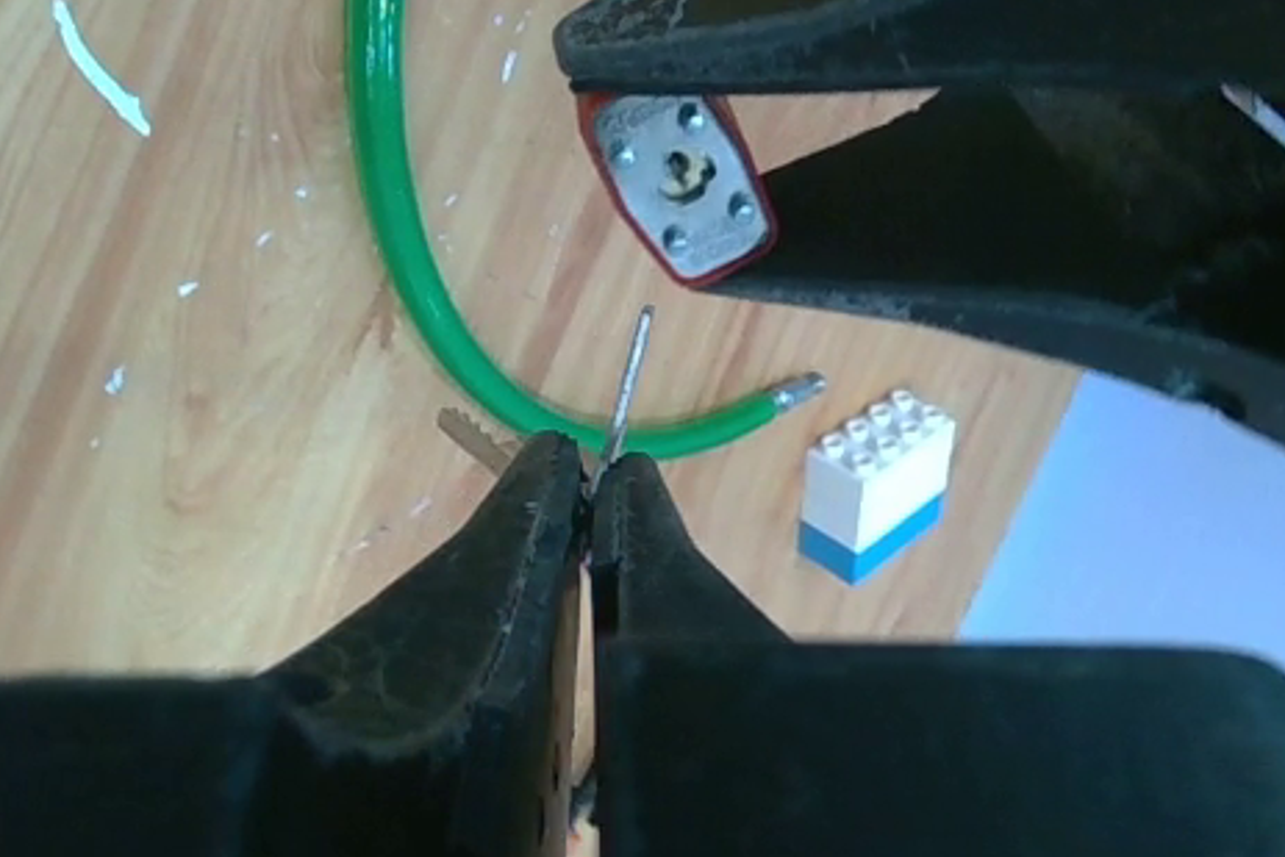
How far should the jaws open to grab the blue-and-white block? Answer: 83 millimetres
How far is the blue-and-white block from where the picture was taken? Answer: 496 millimetres
